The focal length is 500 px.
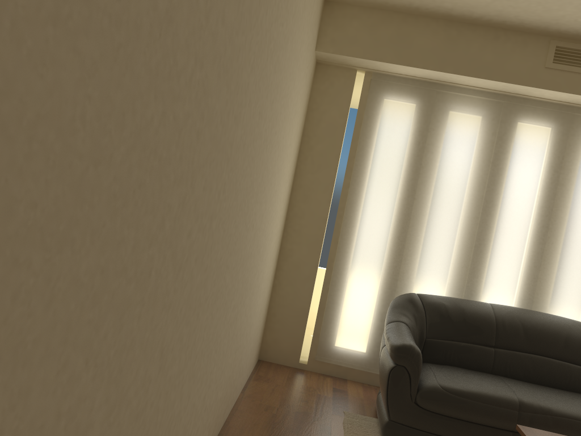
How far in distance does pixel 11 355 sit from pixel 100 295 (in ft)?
0.87

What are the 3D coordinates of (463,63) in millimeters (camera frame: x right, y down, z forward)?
(1335, -1186, 3874)

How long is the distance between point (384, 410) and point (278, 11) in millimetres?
2605

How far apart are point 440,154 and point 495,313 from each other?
1.34 metres

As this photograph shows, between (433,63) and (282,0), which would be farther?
(433,63)

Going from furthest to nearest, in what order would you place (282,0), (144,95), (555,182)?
1. (555,182)
2. (282,0)
3. (144,95)

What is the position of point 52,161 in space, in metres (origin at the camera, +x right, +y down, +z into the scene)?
(-0.35, -0.08, 0.74)

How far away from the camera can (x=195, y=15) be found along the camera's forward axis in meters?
1.21

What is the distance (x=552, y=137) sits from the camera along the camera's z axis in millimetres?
4088

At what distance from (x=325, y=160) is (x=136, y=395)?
10.4ft

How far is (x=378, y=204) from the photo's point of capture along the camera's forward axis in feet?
13.9

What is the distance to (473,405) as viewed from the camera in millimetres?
3156

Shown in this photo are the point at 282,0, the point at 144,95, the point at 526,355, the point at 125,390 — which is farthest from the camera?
the point at 526,355

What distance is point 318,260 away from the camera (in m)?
4.30

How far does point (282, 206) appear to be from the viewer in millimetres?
3854

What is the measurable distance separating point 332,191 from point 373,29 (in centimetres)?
132

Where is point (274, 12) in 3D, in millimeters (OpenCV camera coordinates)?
(-66, -871, 2131)

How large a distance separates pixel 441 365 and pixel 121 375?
9.76 ft

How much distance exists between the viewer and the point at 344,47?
13.0 ft

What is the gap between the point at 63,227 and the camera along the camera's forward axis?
31.8 inches

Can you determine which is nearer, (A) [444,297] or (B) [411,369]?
(B) [411,369]

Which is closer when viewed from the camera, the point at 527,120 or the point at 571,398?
the point at 571,398

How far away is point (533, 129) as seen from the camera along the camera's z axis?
410 centimetres
